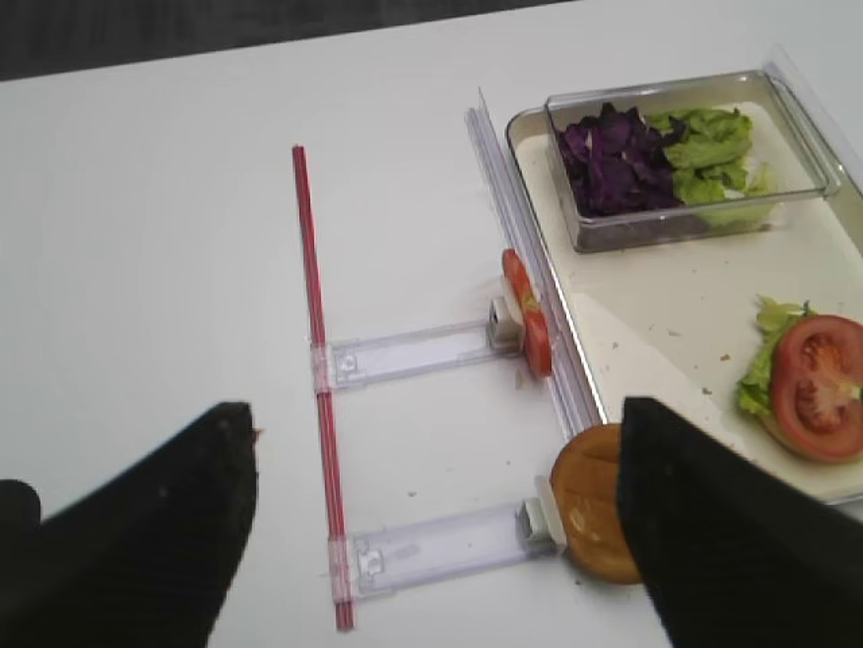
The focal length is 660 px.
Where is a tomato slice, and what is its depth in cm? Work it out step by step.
Pixel: (816, 378)
Opposite edges: (817, 316), (817, 459)
Size in pixels = 459 - 316 = 143 px
True size ~ 9.4 cm
Depth = focal length * true size / size in pixels = 660 * 9.4 / 143 = 43.4 cm
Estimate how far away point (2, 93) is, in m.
0.662
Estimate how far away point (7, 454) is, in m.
0.462
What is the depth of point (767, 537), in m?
0.072
